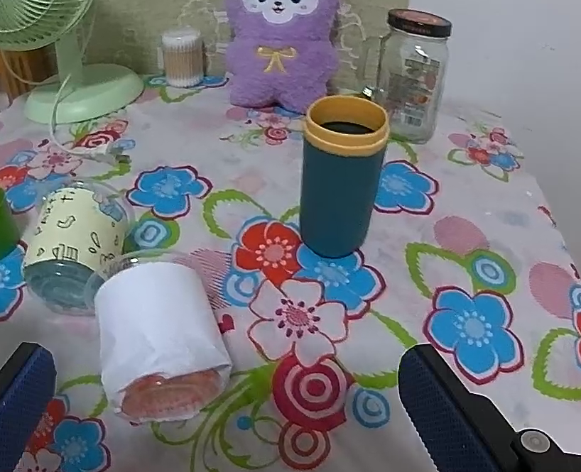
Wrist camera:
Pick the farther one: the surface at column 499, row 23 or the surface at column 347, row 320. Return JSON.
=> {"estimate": "surface at column 499, row 23"}
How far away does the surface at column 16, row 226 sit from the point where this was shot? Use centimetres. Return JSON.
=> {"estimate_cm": 34.2}
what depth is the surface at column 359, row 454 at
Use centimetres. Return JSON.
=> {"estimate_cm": 22.2}
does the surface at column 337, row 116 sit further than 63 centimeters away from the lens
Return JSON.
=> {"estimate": false}
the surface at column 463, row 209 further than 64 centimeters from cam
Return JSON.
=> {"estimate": false}
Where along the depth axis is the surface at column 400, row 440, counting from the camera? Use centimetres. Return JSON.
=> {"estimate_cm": 22.9}
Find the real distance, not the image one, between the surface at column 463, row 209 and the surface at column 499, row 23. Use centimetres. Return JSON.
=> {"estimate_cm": 31.8}
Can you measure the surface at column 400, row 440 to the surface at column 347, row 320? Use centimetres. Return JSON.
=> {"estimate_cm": 9.3}
